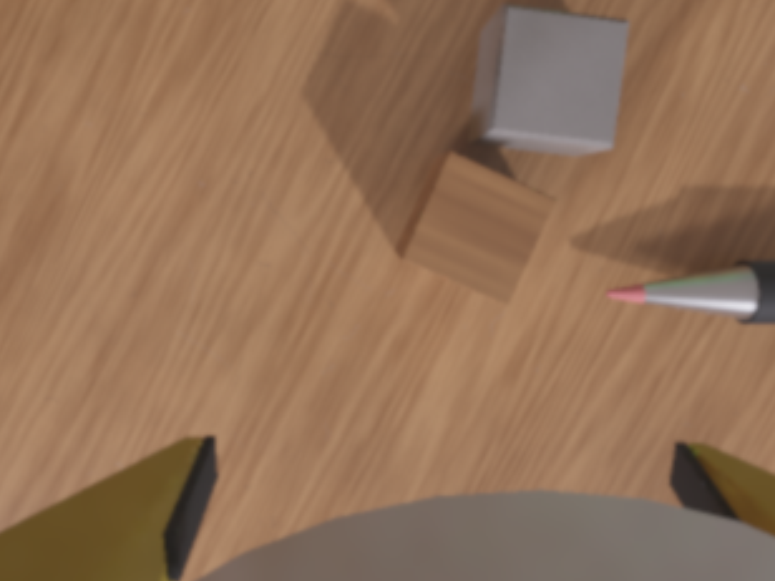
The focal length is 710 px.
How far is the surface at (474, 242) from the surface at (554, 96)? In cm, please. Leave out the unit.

3.5

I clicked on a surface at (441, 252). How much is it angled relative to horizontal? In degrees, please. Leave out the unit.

0

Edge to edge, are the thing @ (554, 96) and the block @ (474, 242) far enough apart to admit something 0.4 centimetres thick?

Yes

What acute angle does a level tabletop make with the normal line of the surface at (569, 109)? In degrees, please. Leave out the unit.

90

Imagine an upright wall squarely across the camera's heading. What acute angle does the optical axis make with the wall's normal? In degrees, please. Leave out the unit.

82

